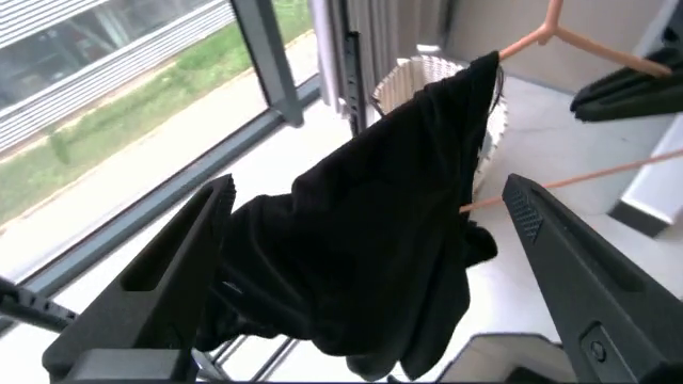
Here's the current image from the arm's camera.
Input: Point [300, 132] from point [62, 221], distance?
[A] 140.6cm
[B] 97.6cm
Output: [B]
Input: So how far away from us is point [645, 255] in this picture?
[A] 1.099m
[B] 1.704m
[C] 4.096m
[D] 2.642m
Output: [A]
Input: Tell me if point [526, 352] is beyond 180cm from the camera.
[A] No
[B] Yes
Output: [A]
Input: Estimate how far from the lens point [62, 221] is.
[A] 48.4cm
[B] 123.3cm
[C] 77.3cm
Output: [B]
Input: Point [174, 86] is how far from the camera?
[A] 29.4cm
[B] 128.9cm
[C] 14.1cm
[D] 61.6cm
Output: [B]
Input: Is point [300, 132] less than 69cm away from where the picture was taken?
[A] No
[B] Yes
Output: [A]
